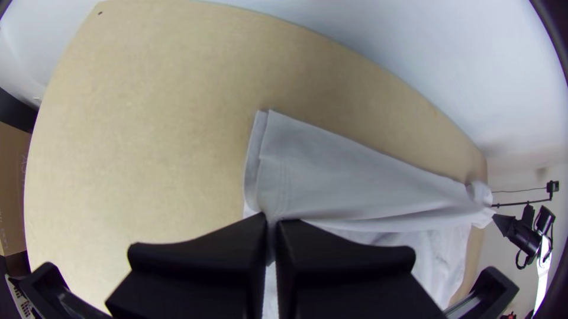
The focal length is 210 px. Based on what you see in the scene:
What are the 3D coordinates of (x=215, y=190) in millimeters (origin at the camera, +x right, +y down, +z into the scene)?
(-47, 24, 166)

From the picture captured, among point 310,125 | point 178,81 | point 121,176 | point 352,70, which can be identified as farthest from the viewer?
point 352,70

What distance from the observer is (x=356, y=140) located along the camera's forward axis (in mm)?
219

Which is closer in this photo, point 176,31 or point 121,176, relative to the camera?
point 121,176

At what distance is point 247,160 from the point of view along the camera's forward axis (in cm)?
17.5

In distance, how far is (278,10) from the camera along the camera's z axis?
0.675 ft

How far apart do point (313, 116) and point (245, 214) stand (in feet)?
0.388

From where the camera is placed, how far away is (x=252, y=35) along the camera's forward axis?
193mm

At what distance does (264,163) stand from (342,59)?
0.573 ft

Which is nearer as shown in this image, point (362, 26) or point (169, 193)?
point (169, 193)

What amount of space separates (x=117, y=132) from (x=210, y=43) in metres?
0.126

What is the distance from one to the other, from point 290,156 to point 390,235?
6.71 inches

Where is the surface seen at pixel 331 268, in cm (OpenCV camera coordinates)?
(1.3, 2.2, 3.7)

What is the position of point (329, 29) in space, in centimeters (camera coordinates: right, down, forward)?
(8.0, -18.1, 22.7)

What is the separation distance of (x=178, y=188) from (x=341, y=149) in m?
0.164

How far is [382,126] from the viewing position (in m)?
0.238

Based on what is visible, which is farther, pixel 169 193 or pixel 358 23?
pixel 358 23

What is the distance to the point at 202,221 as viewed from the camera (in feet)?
0.524

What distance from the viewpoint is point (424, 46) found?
20.1 cm

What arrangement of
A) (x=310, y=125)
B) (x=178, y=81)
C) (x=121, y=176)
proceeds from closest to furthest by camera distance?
(x=121, y=176) → (x=178, y=81) → (x=310, y=125)

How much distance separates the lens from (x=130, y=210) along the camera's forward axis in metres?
0.140

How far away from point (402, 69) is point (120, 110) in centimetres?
40.2

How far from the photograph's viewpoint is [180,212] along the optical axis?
155mm
